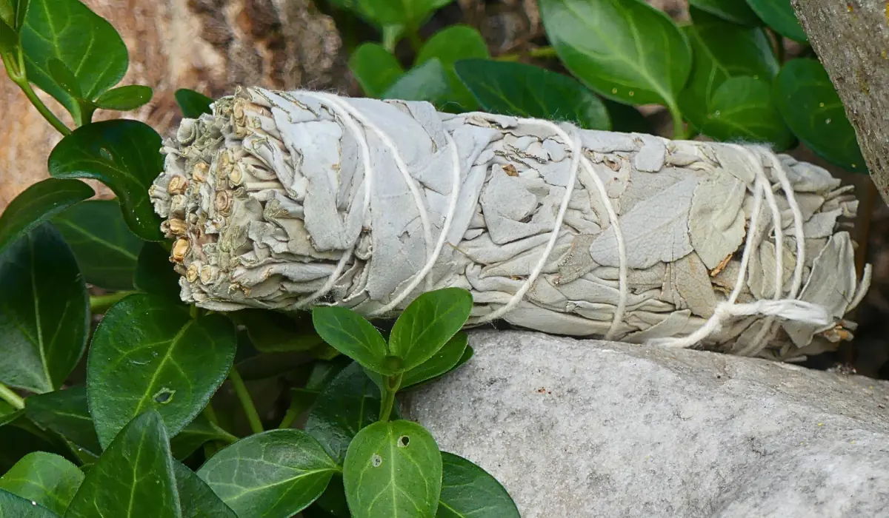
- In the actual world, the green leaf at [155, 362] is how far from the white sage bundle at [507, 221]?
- I'd say 0.074 meters.
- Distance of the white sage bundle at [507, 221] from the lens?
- It's roughly 0.233 meters from the lens.
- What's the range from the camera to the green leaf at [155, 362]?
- Roughly 0.230 meters.
